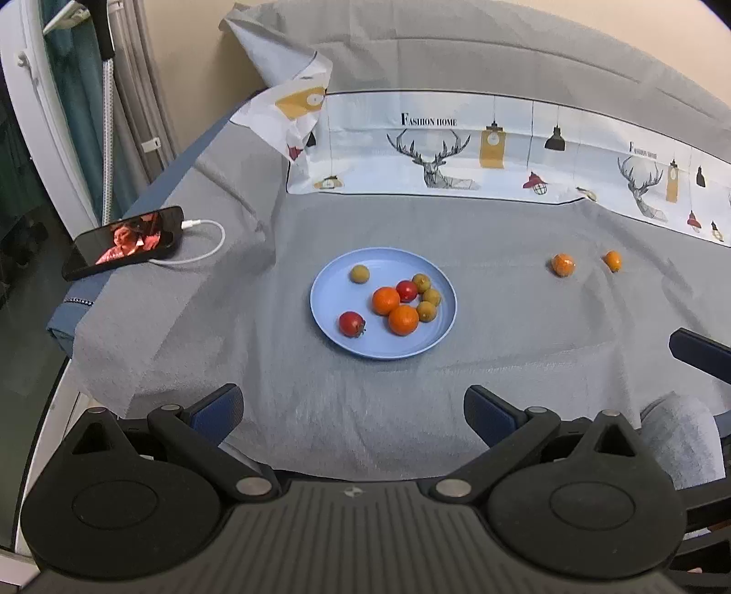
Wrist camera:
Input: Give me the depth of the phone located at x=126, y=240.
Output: 30.8 centimetres.
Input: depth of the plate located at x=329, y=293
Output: 46.7 centimetres.
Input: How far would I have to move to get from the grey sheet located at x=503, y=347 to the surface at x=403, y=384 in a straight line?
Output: 14.4 centimetres.
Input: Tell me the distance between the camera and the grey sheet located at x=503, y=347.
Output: 41.3 centimetres.
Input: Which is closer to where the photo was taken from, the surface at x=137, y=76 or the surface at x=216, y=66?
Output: The surface at x=137, y=76.
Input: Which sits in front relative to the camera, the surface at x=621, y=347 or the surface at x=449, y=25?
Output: The surface at x=621, y=347.
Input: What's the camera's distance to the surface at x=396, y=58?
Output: 57.3 centimetres.
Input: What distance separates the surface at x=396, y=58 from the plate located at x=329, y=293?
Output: 52.6 centimetres.
